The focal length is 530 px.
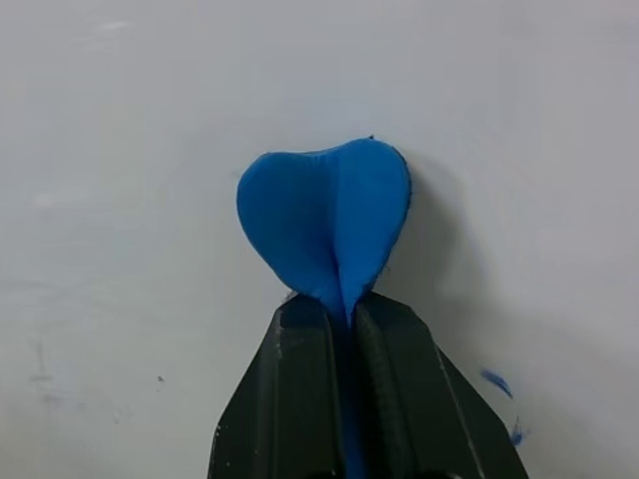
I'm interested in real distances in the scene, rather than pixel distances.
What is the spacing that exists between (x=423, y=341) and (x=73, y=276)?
0.096 m

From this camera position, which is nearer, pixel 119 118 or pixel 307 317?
pixel 307 317

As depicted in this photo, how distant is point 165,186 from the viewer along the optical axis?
11.7 centimetres

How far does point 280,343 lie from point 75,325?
0.087m

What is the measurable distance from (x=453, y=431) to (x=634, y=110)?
0.063 meters

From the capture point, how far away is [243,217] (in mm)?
92

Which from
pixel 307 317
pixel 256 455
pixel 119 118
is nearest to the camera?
pixel 256 455

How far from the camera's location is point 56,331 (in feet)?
0.462

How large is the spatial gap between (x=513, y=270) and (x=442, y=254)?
13 mm

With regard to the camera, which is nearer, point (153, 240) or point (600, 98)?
point (600, 98)

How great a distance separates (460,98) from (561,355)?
0.052 meters

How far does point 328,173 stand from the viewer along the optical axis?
0.094 m

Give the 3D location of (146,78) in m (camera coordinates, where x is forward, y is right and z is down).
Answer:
(0.111, -0.037, -0.034)

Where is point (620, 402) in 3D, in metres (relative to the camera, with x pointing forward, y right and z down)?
(0.103, 0.057, 0.031)

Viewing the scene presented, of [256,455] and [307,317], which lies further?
[307,317]

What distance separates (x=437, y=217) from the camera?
10.4 centimetres

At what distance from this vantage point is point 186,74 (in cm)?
10.8

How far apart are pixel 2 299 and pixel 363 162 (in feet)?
0.376

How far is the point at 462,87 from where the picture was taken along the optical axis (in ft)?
0.318

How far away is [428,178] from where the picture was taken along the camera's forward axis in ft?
0.337

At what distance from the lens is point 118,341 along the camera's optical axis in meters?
0.135

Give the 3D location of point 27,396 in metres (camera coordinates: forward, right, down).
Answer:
(0.154, -0.090, 0.049)

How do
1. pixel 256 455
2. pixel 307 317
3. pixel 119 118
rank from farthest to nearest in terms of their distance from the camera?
pixel 119 118 > pixel 307 317 > pixel 256 455
